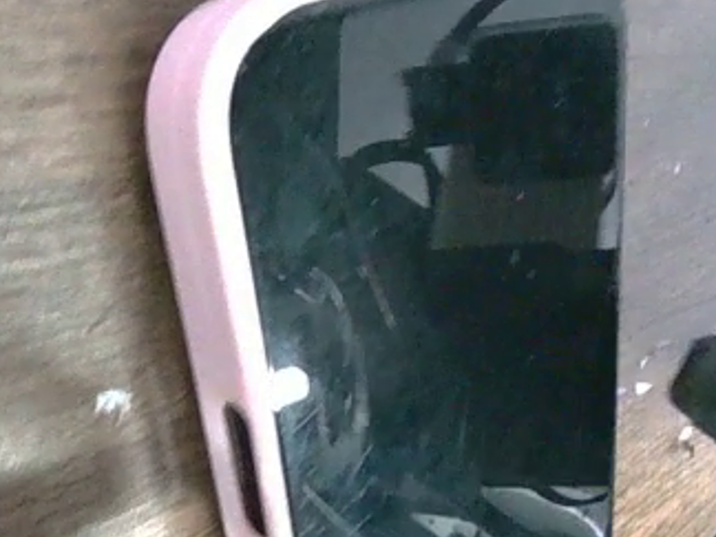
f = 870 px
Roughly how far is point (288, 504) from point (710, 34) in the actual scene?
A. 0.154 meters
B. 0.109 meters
A.
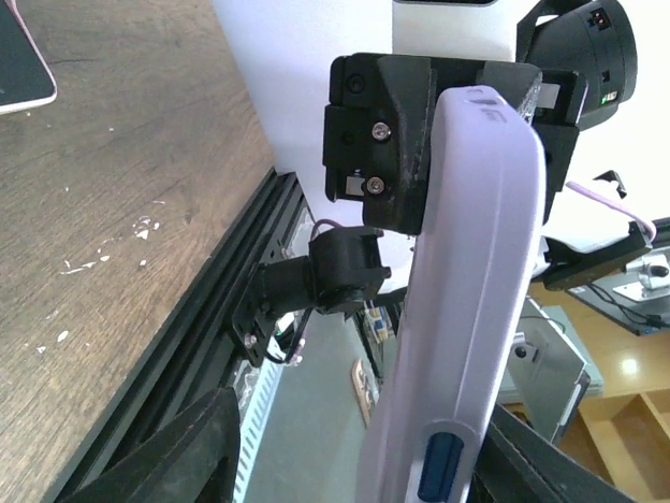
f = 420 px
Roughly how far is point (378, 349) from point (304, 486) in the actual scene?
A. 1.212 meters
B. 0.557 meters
B.
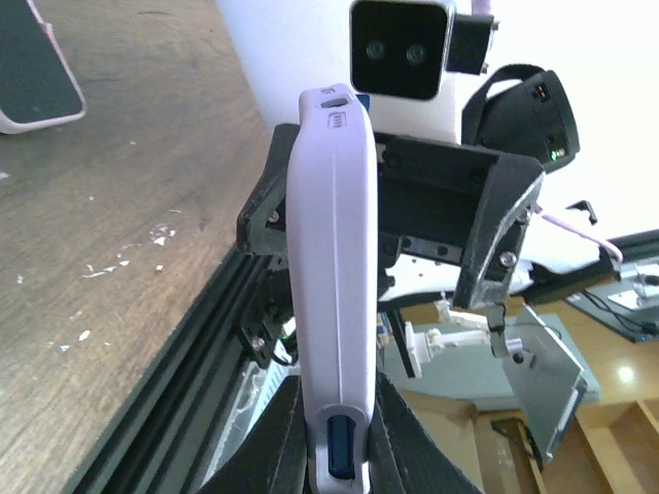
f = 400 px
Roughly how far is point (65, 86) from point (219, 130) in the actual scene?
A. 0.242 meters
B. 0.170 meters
A.
